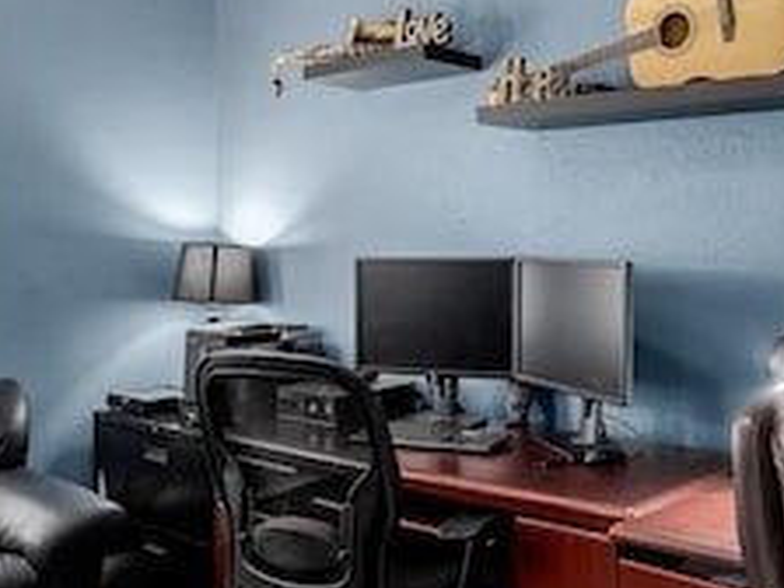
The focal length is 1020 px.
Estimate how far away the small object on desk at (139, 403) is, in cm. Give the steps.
Endpoints: (105, 407), (182, 402)
True span ≈ 28.3 cm
Apparent span = √((182 - 105)² + (407 - 402)²) = 77 px
Distance from the camera = focal length × true span / apparent span = 1020 × 28.3 / 77 = 374.9 cm
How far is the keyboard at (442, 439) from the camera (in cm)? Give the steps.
Endpoints: (390, 432), (509, 440)
True span ≈ 33.5 cm
Apparent span = √((509 - 390)² + (440 - 432)²) = 119 px
Distance from the camera = focal length × true span / apparent span = 1020 × 33.5 / 119 = 287.1 cm
